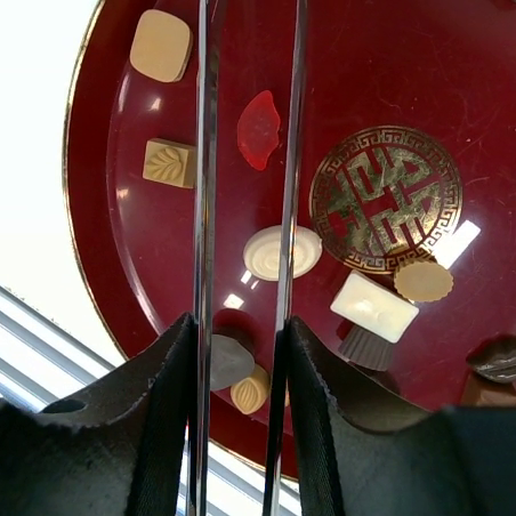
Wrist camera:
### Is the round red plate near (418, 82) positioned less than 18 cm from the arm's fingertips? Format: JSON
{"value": true}

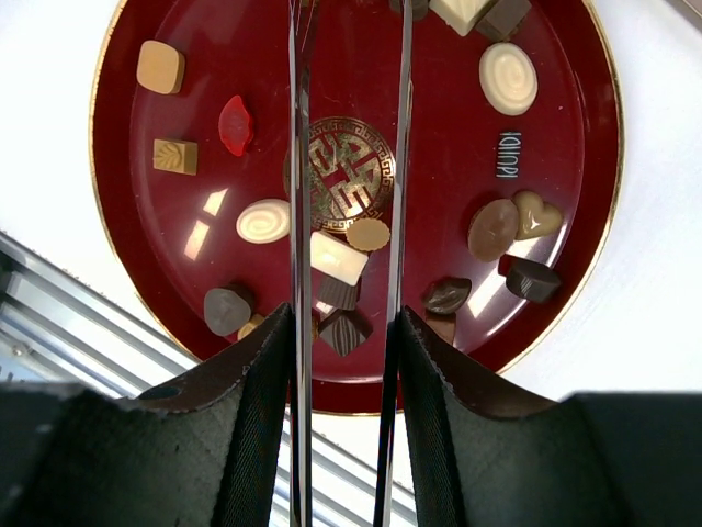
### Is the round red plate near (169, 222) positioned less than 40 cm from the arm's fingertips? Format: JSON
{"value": true}

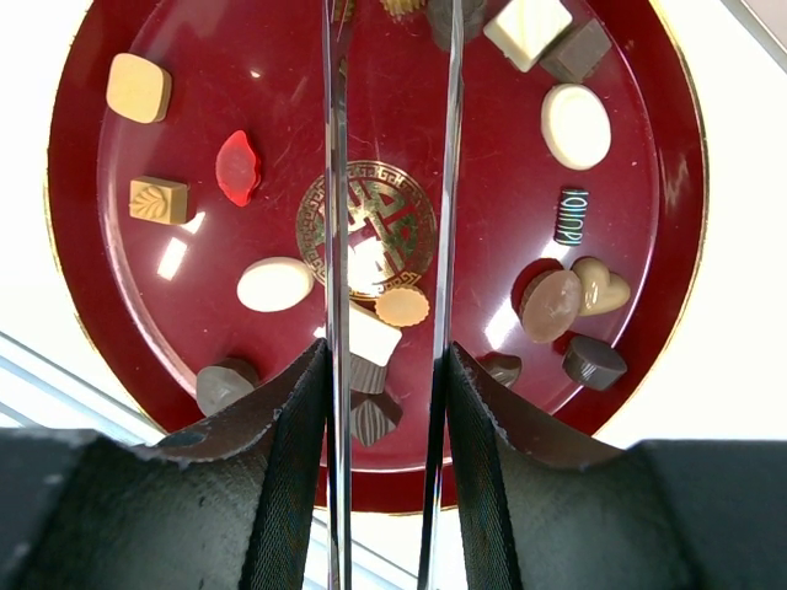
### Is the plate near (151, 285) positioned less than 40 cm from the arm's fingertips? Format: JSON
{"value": true}

